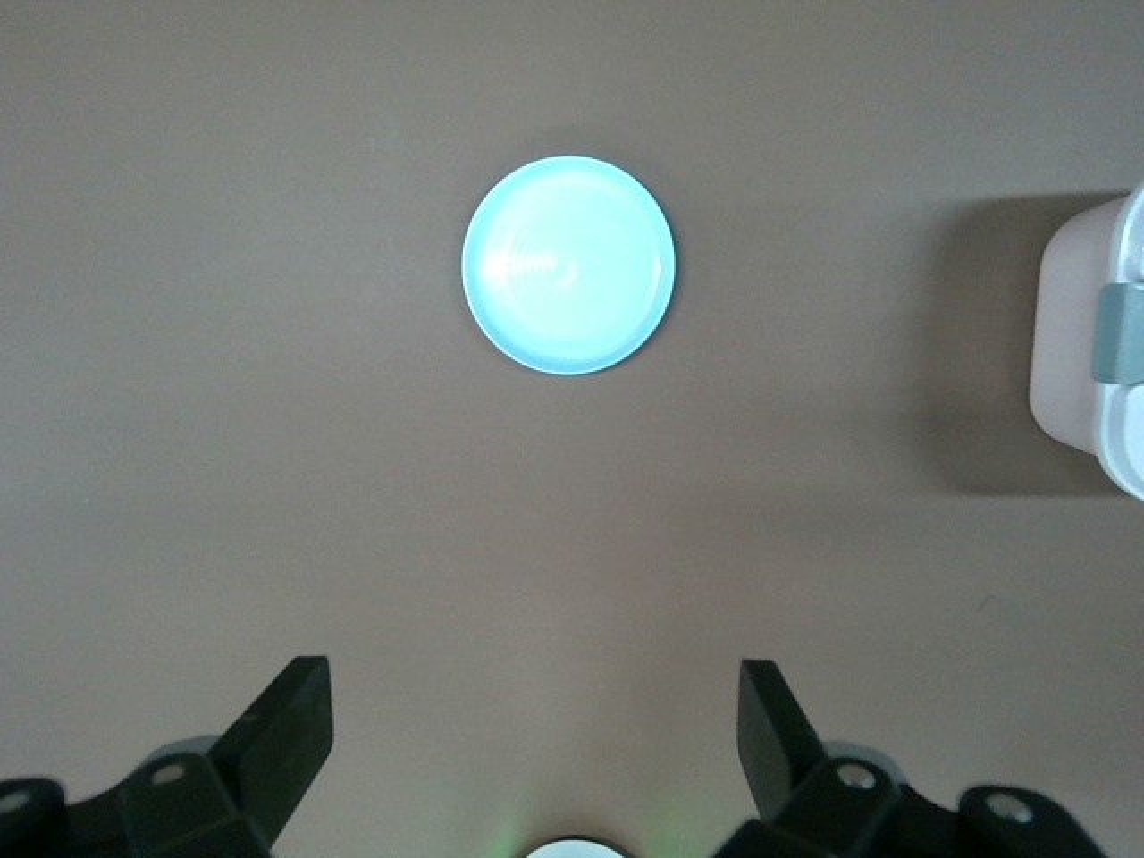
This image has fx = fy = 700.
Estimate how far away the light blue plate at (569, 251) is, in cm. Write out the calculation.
True size ≈ 18.7 cm
Opposite edges: (493, 341), (645, 189)
Size in the image = √((645 - 493)² + (341 - 189)²) = 215 px
Distance from the camera = focal length · true size / size in the image = 700 · 18.7 / 215 = 60.9 cm
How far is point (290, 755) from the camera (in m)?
0.130
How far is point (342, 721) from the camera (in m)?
0.721
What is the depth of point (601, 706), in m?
0.693
